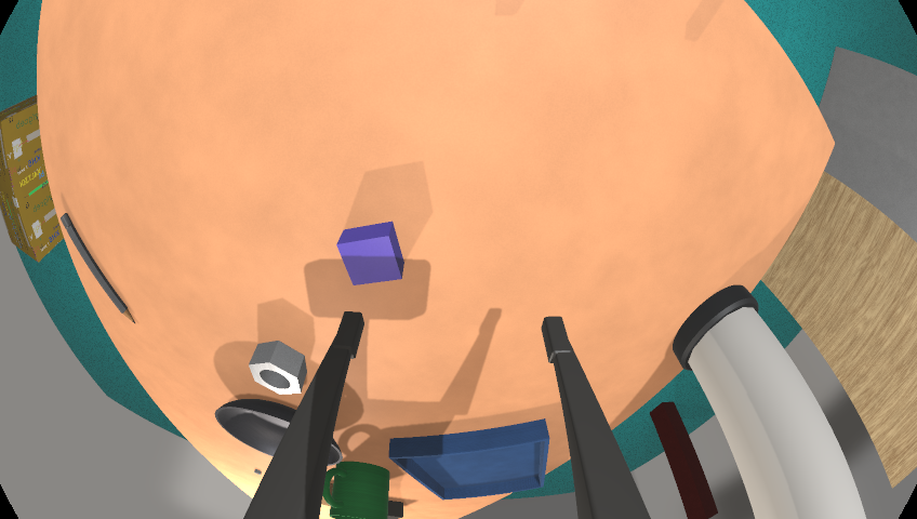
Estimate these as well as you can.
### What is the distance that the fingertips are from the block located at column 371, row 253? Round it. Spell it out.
five centimetres

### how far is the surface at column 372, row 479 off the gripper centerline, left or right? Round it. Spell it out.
left: eleven centimetres

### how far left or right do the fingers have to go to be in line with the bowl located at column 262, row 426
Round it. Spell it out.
left: twenty-two centimetres

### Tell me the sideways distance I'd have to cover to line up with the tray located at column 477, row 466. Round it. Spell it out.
right: three centimetres

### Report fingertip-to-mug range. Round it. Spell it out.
thirty-five centimetres

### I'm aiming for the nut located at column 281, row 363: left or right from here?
left

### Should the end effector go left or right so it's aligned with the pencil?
left

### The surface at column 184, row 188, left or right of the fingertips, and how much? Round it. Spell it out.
left: fifteen centimetres

